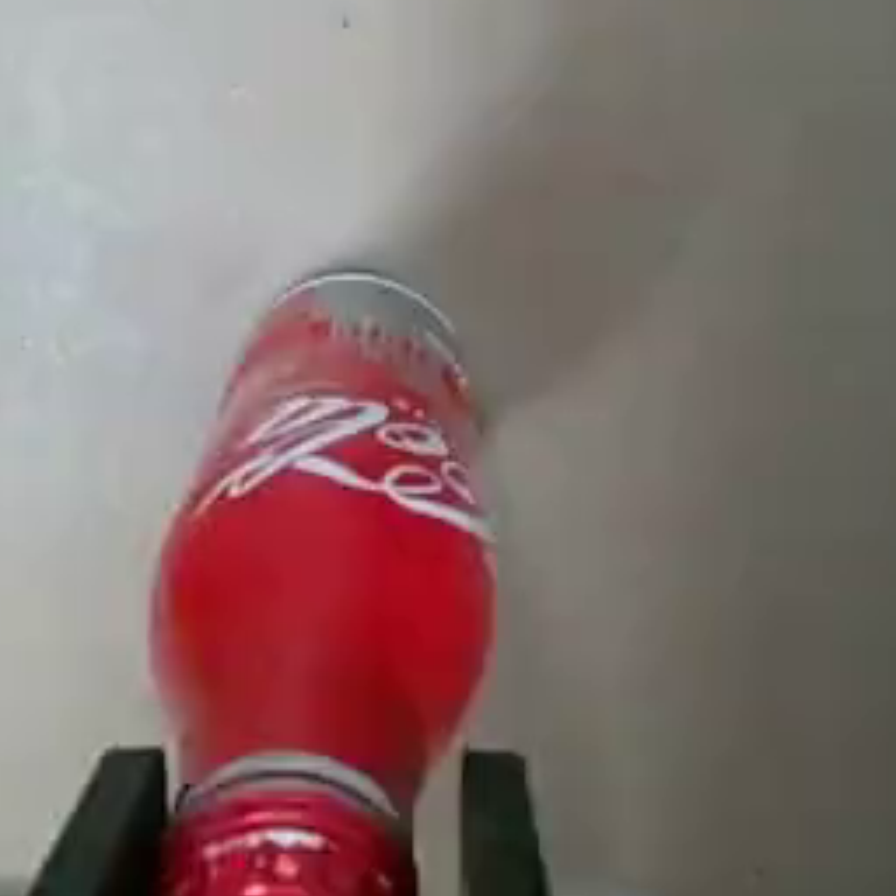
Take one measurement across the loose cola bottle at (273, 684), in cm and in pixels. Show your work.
Actual size ~ 4.2 cm
Edges: (157, 683), (476, 688)
Apparent size = sqrt((476 - 157)**2 + (688 - 683)**2) = 319 px
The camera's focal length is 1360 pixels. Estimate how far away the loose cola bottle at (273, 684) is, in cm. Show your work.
Distance = focal length * actual size / apparent size = 1360 * 4.2 / 319 = 17.9 cm
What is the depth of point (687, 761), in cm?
33.4
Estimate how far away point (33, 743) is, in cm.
34.5
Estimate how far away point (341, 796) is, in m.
0.143
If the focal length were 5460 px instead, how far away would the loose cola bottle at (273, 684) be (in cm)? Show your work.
Distance = focal length * actual size / apparent size = 5460 * 4.2 / 319 = 71.9 cm
